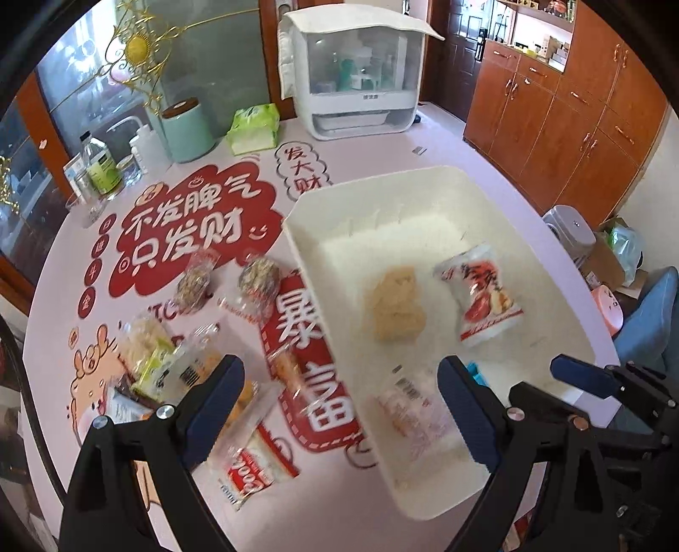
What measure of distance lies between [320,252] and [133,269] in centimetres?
30.2

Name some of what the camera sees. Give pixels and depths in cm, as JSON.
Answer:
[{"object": "tissue pack", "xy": [254, 129], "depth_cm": 42.1}]

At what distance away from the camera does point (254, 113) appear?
1.388ft

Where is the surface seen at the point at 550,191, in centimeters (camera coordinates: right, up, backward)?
(137.5, 62.6, -118.3)

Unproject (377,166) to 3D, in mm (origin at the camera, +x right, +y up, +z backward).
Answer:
(71, 215, -425)

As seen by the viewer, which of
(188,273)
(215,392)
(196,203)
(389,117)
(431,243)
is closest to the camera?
(215,392)

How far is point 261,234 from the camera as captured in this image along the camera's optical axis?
34.4 centimetres

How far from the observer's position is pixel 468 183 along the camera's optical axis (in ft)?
0.935

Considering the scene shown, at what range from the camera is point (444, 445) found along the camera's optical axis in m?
0.200

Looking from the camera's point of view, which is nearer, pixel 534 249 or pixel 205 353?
pixel 205 353

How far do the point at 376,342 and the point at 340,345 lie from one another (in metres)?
0.036

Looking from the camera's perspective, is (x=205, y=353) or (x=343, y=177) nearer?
(x=205, y=353)

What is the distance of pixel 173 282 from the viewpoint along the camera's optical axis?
12.03 inches

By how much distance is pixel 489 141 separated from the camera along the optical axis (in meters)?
1.509

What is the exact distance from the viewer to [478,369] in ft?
0.777

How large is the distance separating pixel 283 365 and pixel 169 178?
484 millimetres

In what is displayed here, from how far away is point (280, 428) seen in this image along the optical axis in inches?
8.72

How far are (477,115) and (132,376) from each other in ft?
7.671
